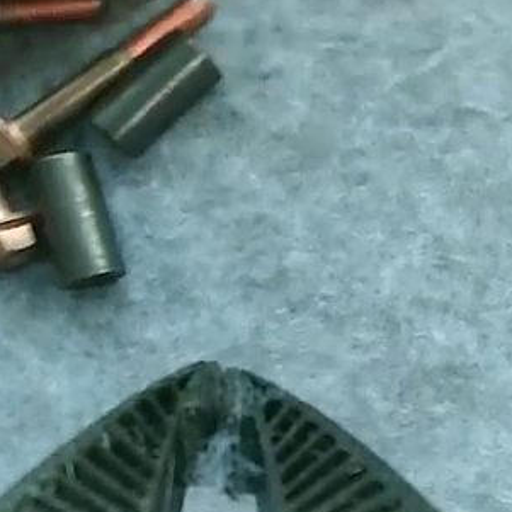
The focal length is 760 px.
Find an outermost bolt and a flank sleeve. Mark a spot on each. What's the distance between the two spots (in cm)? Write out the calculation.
Outermost bolt: pixel (94, 84), depth ≈ 20.9 cm
Flank sleeve: pixel (75, 220), depth ≈ 19.9 cm
Offset in the image plane ≈ 3.7 cm
Depth offset = 20.9 - 19.9 = 1.0 cm
Distance = √(offset in the image plane² + depth offset²) = √(3.7² + 1.0²) = 3.8 cm
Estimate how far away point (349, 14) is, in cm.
21.4
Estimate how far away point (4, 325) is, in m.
0.212
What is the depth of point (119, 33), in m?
0.222
